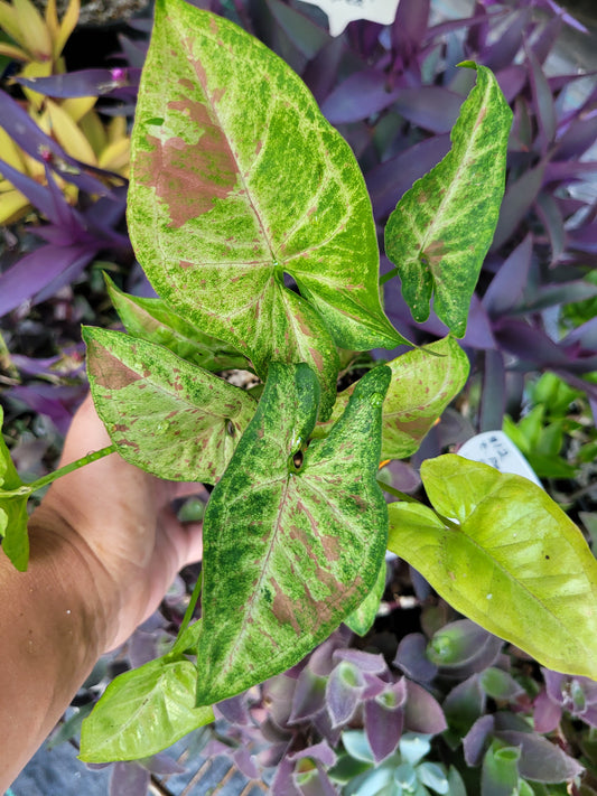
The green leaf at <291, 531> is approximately 6.2 cm in width.
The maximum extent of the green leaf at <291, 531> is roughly 12.5 cm.
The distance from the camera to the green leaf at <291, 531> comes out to 27.2 cm.
